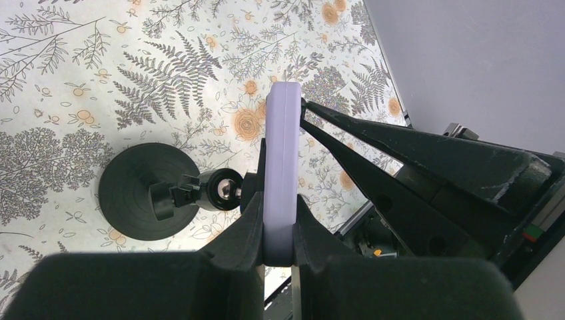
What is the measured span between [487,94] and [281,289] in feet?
1.83

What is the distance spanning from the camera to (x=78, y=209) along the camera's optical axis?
29.4 cm

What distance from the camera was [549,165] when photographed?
0.336ft

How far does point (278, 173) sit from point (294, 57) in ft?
1.33

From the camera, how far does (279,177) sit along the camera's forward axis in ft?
0.34

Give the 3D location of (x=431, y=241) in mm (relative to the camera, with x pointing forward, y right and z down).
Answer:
(120, 62, 33)

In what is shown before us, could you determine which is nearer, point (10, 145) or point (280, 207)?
point (280, 207)

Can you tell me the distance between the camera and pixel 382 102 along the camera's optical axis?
1.967ft

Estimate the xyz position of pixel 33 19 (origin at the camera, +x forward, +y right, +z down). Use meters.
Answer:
(0.282, -0.249, -0.142)

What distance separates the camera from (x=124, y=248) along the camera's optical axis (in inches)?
12.45

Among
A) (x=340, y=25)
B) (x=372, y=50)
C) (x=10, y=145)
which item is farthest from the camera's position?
(x=372, y=50)

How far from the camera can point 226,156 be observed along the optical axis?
39.2cm

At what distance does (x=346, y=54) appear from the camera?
0.54 meters

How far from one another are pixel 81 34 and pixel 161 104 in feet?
0.34

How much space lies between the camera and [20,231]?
0.879ft

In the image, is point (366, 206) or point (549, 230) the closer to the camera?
point (549, 230)

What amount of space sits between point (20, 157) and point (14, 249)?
0.09 m
